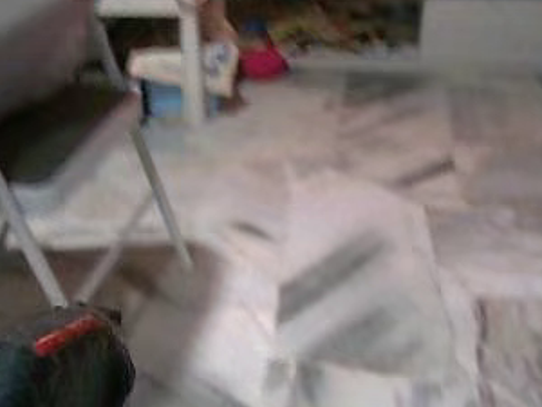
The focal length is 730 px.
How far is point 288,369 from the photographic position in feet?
4.008

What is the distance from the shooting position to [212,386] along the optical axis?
1.191 meters

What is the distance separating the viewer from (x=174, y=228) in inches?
56.43

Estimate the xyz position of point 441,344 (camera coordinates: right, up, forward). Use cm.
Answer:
(30.4, -25.1, 127.0)

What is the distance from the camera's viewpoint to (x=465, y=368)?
1.216 m

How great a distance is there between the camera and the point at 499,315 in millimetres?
1337

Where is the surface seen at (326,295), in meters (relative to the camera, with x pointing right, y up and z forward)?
(0.107, -0.180, 1.397)

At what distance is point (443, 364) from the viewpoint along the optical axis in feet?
4.019

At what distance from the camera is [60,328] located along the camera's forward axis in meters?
0.084

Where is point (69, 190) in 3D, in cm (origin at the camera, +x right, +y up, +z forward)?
(-27.8, 1.5, 102.5)

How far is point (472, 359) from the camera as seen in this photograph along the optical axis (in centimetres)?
123.7

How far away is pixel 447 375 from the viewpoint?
3.948 ft
